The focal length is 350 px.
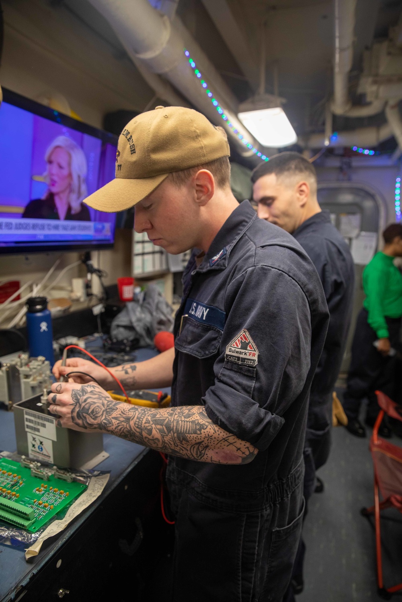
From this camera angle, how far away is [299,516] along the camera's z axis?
1015 millimetres

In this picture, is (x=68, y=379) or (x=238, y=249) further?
(x=68, y=379)

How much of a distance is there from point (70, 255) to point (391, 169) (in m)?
4.07

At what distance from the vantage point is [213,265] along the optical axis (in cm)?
91

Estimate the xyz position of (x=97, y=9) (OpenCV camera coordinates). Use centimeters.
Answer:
(-42, -118, 143)

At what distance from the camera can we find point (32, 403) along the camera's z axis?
3.48 feet

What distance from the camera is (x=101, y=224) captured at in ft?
7.57

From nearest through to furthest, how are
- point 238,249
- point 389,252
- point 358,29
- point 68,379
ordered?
point 238,249 → point 68,379 → point 358,29 → point 389,252

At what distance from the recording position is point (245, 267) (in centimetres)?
79

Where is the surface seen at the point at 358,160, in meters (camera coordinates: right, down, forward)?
(1.99, -1.77, 4.46)

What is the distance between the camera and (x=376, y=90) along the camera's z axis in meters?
2.69

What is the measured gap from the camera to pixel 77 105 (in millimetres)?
2252

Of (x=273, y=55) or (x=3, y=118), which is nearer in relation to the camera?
(x=3, y=118)

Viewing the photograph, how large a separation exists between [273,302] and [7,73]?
190 cm

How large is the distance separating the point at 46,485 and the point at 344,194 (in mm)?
4782

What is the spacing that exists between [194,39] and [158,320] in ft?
5.52

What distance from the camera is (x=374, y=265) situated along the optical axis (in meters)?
3.36

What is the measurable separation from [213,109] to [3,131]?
1.43m

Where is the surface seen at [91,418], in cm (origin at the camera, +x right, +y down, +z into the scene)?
(-27, 29, 88)

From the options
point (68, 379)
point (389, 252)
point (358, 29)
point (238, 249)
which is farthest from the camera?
point (389, 252)

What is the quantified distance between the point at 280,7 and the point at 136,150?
2294 mm

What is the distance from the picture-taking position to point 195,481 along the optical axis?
0.96m

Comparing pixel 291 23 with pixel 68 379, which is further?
pixel 291 23
